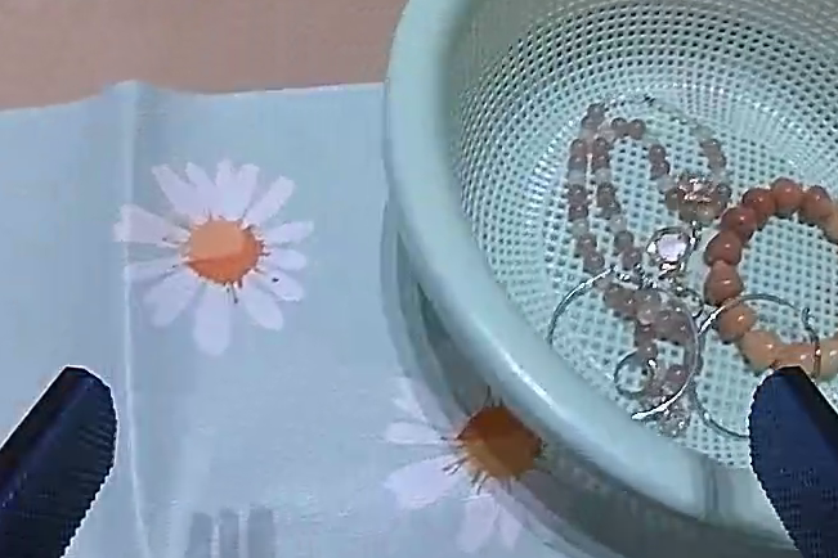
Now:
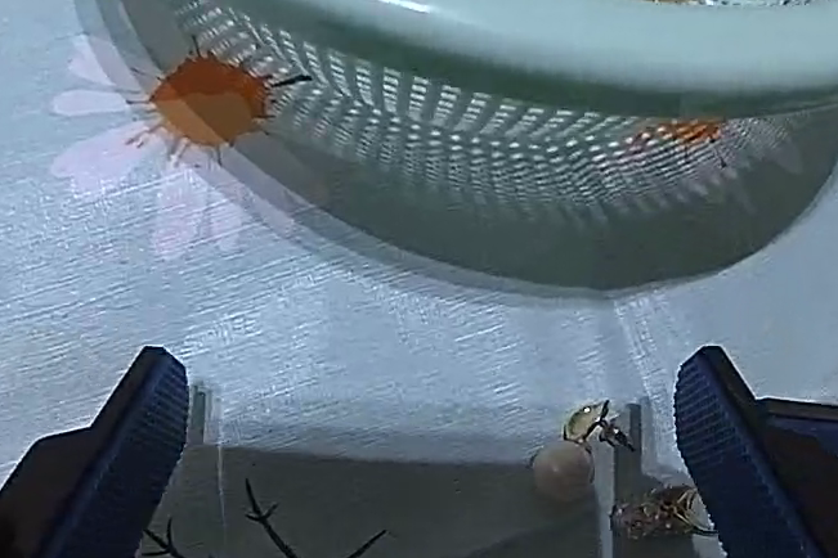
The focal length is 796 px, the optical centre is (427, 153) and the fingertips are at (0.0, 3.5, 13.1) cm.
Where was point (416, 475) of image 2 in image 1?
out of view
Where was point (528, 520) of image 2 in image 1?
out of view
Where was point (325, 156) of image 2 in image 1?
[579, 489]
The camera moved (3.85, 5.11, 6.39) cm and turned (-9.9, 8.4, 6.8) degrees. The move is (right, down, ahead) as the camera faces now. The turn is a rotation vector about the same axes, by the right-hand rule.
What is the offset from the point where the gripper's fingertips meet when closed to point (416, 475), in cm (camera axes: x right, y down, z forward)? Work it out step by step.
Same point in image 1: out of view, so can't triangulate
Depth by eye ~ 13.3 cm
Right of the camera ~ -0.2 cm
Down from the camera ~ 5.7 cm
Offset = (right, down, depth) - fingertips = (-0.2, 5.7, 13.3) - (0.0, 3.5, 13.1) = (-0.2, 2.2, 0.2) cm
Would closing now pinch that exact spot? no
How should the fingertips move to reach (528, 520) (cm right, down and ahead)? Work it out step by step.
Same point in image 1: out of view, so can't triangulate
Depth by eye ~ 13.1 cm
Right of the camera ~ 1.8 cm
Down from the camera ~ 6.6 cm
Offset = (right, down, depth) - fingertips = (1.8, 6.6, 13.1) - (0.0, 3.5, 13.1) = (1.8, 3.1, 0.0) cm
Would closing now pinch that exact spot? no
